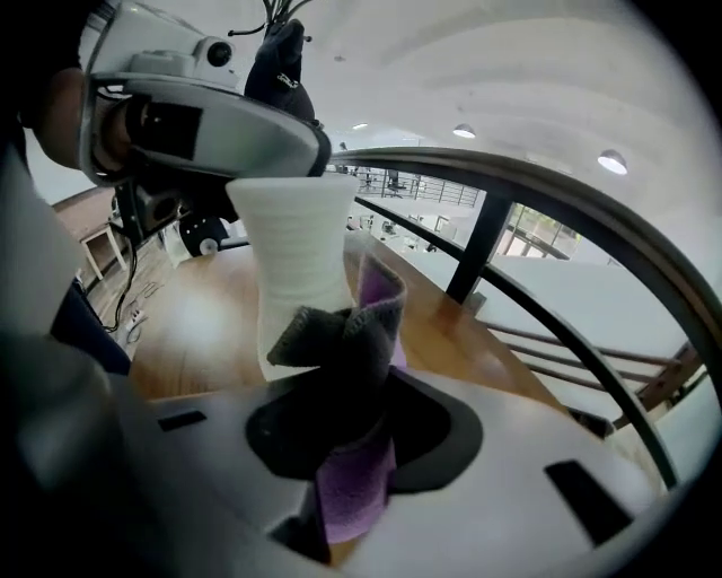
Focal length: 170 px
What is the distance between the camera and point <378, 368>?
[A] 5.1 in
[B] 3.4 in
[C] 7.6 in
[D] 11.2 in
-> B
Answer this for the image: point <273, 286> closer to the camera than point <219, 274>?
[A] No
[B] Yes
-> B
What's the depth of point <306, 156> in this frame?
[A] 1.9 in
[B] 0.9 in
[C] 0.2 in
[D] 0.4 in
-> A
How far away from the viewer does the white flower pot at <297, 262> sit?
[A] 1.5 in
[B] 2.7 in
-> B
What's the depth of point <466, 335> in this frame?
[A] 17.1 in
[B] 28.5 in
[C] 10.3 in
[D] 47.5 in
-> C
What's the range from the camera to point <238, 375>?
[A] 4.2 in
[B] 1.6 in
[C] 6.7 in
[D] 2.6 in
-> C
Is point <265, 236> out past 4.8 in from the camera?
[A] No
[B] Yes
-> A
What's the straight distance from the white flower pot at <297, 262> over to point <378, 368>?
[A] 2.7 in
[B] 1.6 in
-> A
